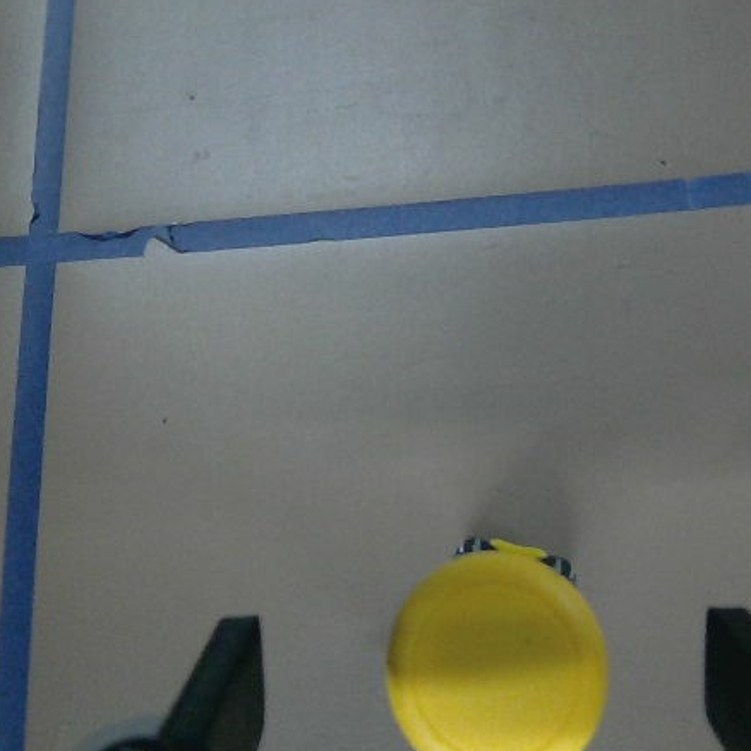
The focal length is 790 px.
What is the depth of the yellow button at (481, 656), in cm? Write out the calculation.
Real span ≈ 3.7 cm
Edge pixels: (390, 656), (606, 656)
Span in the image = 606 − 390 = 216 px
Depth = focal length × real span ÷ span in the image = 790 × 3.7 ÷ 216 = 13.5 cm
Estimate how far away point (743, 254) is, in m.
0.23
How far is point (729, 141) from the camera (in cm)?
23.6
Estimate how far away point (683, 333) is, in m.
0.22
